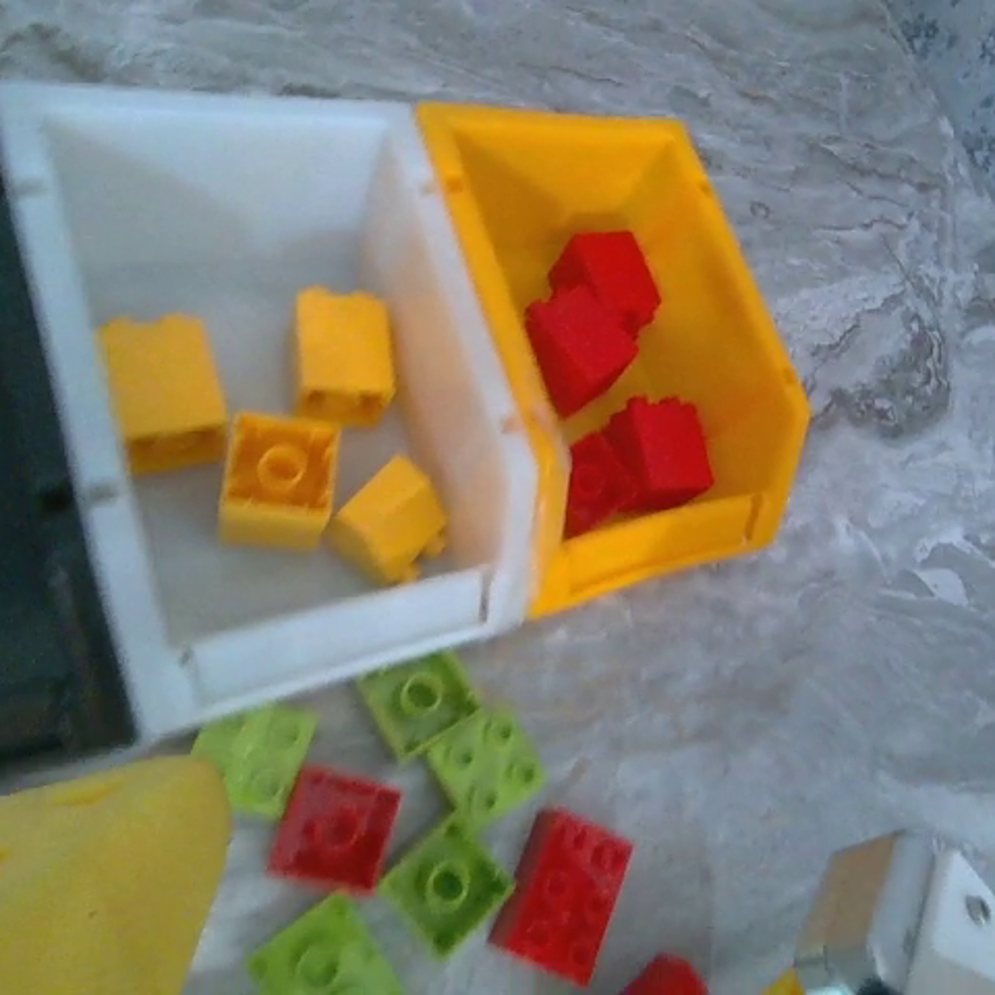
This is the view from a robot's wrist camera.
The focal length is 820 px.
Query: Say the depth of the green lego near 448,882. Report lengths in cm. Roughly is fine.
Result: 26 cm
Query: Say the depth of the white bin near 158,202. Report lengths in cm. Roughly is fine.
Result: 27 cm
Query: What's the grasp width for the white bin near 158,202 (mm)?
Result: 120 mm
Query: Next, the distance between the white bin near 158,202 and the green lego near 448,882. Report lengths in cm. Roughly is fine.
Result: 24 cm
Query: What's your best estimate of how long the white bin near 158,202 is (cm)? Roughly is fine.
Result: 18 cm
